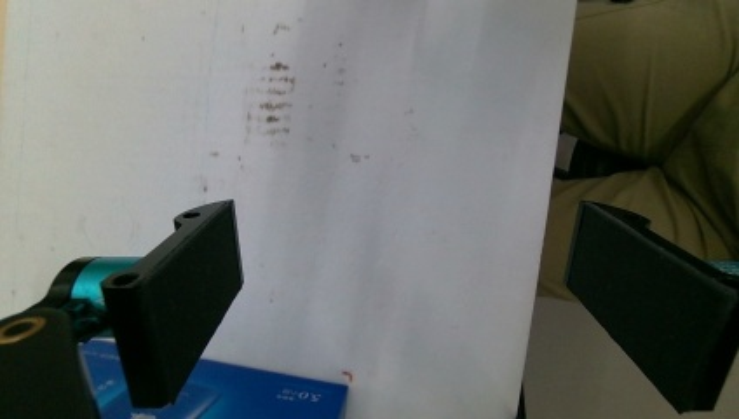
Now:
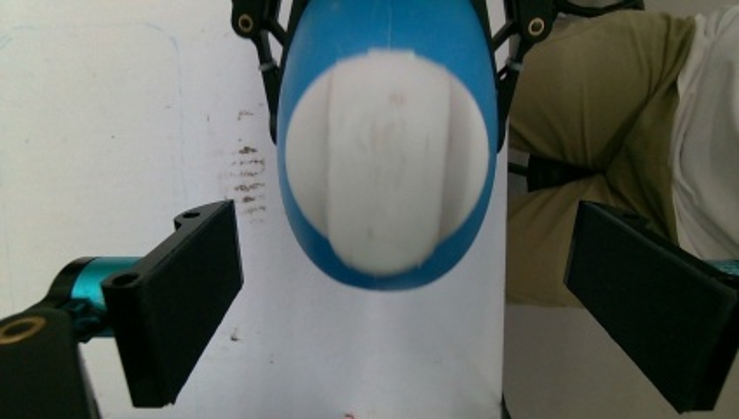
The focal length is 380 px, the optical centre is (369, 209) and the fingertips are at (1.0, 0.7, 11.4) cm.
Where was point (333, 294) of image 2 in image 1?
[348, 233]
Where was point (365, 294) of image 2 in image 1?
[382, 240]
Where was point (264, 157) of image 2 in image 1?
[294, 76]
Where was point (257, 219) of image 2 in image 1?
[278, 141]
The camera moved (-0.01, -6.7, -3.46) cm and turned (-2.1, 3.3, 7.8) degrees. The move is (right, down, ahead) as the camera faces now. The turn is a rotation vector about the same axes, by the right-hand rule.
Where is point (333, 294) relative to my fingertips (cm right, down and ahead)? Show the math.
Match in image 1: (348, 233)
Lens distortion: small
With the camera's turn undone = (348, 233) rotated by (2.1, -3.3, -7.8) degrees = (329, 223)
Parallax in y = 223 − 294 = -71 px
Pixels from centre = 223 − 209 = 14 px
Depth = (focal length × move down − pixels from centre × move ahead) / parallax = (380 × (-6.7) − 14 × (-3.46)) / (-71) = (-2546 − (-48.44)) / (-71) = -2497.56 / (-71) = 35.2 cm
Right of the camera = (x − centre x) × depth / focal length = (333 − 369) × 35.2 / 380 = -3.3 cm
Down from the camera = (y − centre y) × depth / focal length = (294 − 209) × 35.2 / 380 = 7.9 cm
From the fingertips = (right, down, depth) − fingertips = (-3.3, 7.9, 35.2) − (1.0, 0.7, 11.4) = (-4.3, 7.2, 23.8) cm
Would the fingertips close on that exact spot? no
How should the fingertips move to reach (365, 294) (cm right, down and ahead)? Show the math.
Match in image 1: (382, 240)
Lens distortion: small
With the camera's turn undone = (382, 240) rotated by (2.1, -3.3, -7.8) degrees = (363, 225)
Parallax in y = 225 − 294 = -69 px
Pixels from centre = 225 − 209 = 16 px
Depth = (focal length × move down − pixels from centre × move ahead) / parallax = (380 × (-6.7) − 16 × (-3.46)) / (-69) = (-2546 − (-55.36)) / (-69) = -2490.64 / (-69) = 36.1 cm
Right of the camera = (x − centre x) × depth / focal length = (365 − 369) × 36.1 / 380 = -0.4 cm
Down from the camera = (y − centre y) × depth / focal length = (294 − 209) × 36.1 / 380 = 8.1 cm
From the fingertips = (right, down, depth) − fingertips = (-0.4, 8.1, 36.1) − (1.0, 0.7, 11.4) = (-1.4, 7.4, 24.7) cm
Would the fingertips close on that exact spot? no
